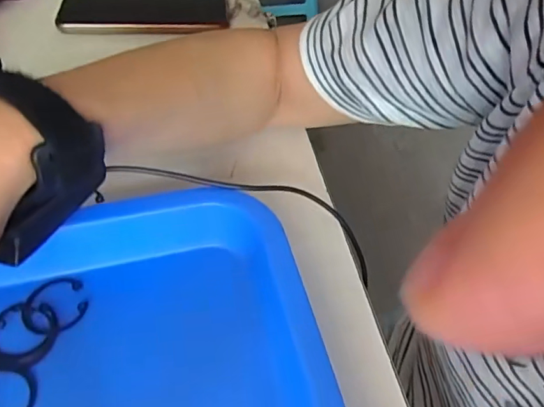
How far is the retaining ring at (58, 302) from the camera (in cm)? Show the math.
Endpoints: (20, 309), (88, 309)
Real size ≈ 3.9 cm
Size in the image = 88 - 20 = 68 px
Focal length ≈ 480 px
Distance = focal length * real size / size in the image = 480 * 3.9 / 68 = 27.5 cm
